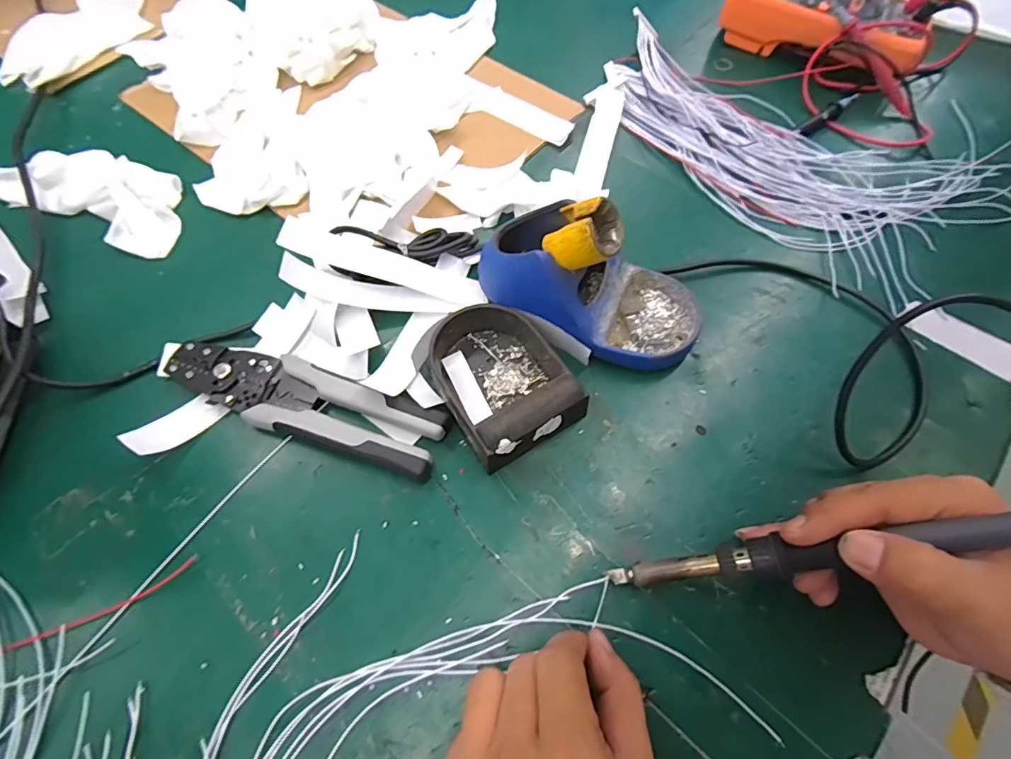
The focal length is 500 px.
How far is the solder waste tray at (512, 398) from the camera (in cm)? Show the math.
Edge pixels: (453, 312), (541, 442)
True size: about 10.3 cm
Apparent size = sqrt((541 - 453)^2 + (442 - 312)^2) = 157 px
Depth = focal length * true size / apparent size = 500 * 10.3 / 157 = 32.8 cm
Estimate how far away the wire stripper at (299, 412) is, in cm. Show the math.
Edge pixels: (166, 362), (433, 461)
True size: about 18.9 cm
Apparent size = sqrt((433 - 166)^2 + (461 - 362)^2) = 285 px
Depth = focal length * true size / apparent size = 500 * 18.9 / 285 = 33.2 cm
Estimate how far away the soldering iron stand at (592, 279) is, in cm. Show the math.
Edge pixels: (502, 226), (691, 349)
True size: about 15.0 cm
Apparent size = sqrt((691 - 502)^2 + (349 - 226)^2) = 225 px
Depth = focal length * true size / apparent size = 500 * 15.0 / 225 = 33.3 cm
